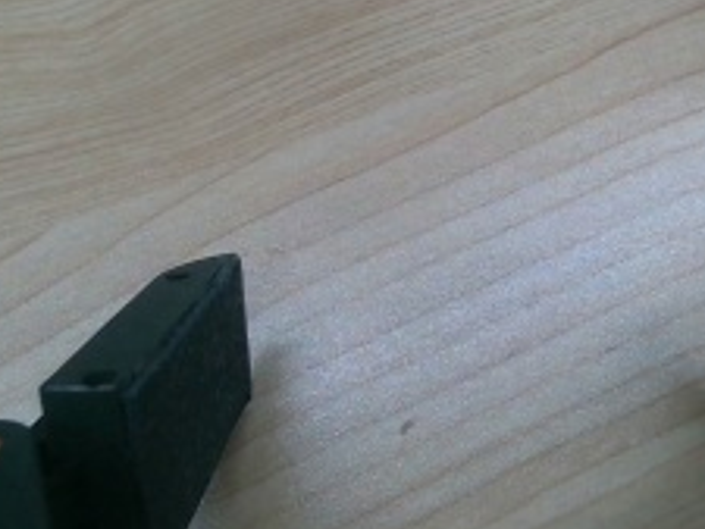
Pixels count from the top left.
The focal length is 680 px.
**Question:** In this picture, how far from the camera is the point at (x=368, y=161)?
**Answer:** 0.164 m

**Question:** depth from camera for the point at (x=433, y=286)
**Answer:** 0.150 m

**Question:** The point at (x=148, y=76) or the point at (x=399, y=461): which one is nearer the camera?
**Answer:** the point at (x=399, y=461)

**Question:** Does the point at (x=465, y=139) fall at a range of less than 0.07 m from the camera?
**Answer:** nope

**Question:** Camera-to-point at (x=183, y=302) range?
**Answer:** 0.088 m

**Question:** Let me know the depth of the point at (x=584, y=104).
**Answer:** 0.170 m

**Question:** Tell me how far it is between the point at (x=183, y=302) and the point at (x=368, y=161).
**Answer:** 0.085 m

